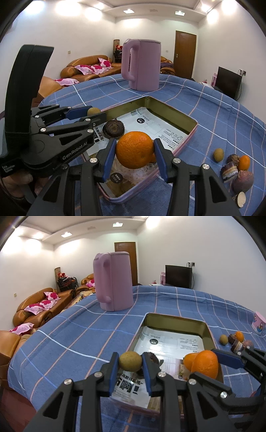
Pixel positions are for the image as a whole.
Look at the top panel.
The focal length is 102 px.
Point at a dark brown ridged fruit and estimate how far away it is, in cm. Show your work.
Pixel: (113, 129)
Opposite edges: (102, 129), (124, 129)
Span in pixels = 124 - 102 = 22 px
Physical span ~ 4.4 cm
Depth = focal length * physical span / span in pixels = 102 * 4.4 / 22 = 20.4 cm
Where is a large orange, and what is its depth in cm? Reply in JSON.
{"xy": [134, 150], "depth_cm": 10.1}
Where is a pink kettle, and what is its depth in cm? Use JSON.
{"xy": [141, 65], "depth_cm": 35.7}
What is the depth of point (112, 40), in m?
3.468
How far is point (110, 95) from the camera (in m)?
0.360
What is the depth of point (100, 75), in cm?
213.5
